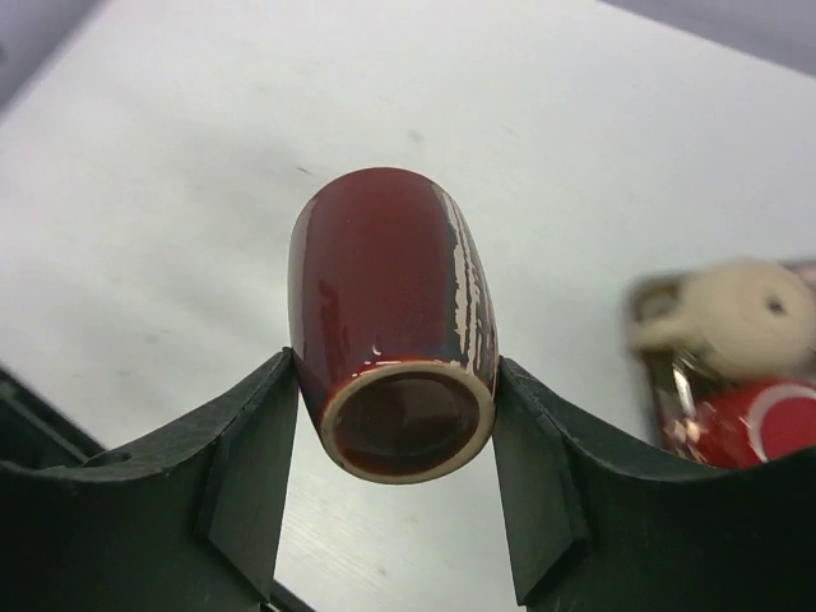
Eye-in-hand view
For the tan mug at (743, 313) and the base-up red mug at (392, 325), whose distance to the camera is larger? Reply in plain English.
Depth comparison of the tan mug at (743, 313) and the base-up red mug at (392, 325): the farther is the tan mug.
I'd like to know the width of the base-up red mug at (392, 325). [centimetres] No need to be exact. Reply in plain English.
The real width of the base-up red mug at (392, 325) is roughly 5 cm.
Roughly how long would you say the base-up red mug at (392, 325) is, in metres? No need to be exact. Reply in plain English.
Lengthwise, the base-up red mug at (392, 325) comes in at around 0.09 m.
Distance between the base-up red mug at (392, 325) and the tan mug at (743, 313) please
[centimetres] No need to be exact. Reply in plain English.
The distance of the base-up red mug at (392, 325) from the tan mug at (743, 313) is about 37 cm.
